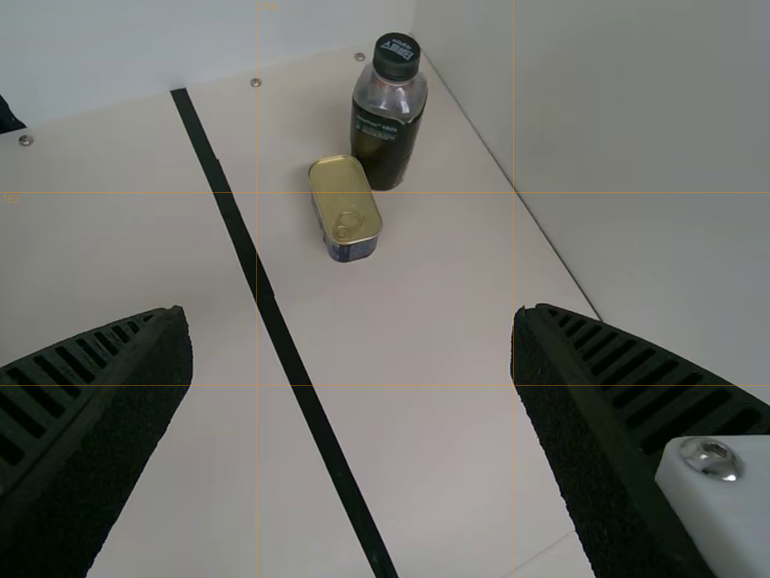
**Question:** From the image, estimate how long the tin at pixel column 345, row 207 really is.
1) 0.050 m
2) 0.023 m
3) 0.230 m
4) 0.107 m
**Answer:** 4

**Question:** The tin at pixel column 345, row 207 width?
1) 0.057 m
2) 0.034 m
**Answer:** 1

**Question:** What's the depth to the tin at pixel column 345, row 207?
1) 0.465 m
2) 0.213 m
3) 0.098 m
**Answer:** 1

